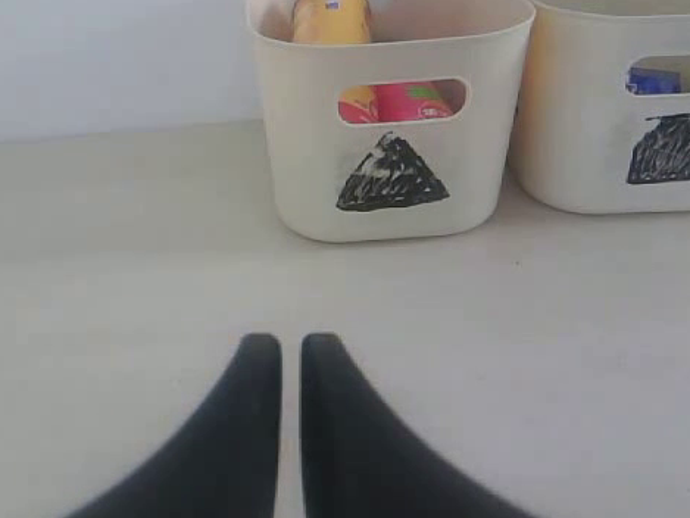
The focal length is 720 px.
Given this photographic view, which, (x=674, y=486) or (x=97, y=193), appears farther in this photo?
(x=97, y=193)

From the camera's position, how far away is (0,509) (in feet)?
1.11

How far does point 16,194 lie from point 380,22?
1.154 feet

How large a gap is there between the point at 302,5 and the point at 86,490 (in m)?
0.42

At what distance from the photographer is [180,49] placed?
25.64 inches

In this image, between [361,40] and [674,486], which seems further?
[361,40]

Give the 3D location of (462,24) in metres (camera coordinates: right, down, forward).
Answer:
(0.096, -0.192, 0.593)

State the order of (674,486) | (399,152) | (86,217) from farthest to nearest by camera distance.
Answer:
(86,217) > (399,152) > (674,486)

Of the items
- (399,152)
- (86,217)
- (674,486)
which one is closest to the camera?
(674,486)

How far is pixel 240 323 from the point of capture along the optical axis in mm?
442

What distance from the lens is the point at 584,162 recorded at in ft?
1.64

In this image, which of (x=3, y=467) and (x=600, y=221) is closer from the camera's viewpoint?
(x=3, y=467)

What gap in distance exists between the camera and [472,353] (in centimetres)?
41.6

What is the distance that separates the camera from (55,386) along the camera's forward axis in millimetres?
404

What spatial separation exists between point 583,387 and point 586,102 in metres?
0.19

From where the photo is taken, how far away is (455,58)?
422mm

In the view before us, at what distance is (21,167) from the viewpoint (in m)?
0.63

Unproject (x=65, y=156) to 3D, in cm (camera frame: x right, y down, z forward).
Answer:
(-25.4, -9.3, 64.2)

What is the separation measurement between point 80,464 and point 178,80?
41.2 cm

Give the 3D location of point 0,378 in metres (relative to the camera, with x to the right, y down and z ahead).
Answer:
(-0.197, 0.068, 0.409)

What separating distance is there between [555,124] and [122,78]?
393 mm

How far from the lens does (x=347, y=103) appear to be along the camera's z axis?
0.46 m

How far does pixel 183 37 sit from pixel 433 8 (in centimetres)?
22.6
